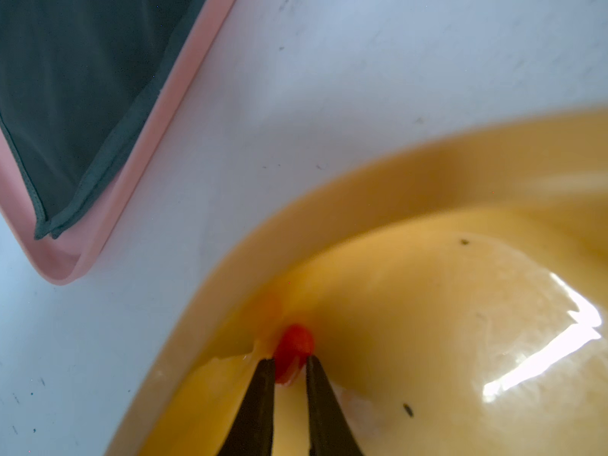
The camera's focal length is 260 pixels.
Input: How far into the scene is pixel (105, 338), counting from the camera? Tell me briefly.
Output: It's roughly 149 millimeters from the lens.
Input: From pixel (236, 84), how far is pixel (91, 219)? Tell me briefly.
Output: 105 millimeters or so.
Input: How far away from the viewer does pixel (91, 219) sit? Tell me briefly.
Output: Depth: 129 millimeters.
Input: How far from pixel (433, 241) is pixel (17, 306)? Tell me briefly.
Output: About 285 millimeters.
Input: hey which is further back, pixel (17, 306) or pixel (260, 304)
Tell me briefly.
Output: Pixel (17, 306), I'd say.
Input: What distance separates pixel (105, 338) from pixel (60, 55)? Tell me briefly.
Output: Close to 143 millimeters.
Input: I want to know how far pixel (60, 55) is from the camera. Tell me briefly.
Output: Roughly 109 millimeters.
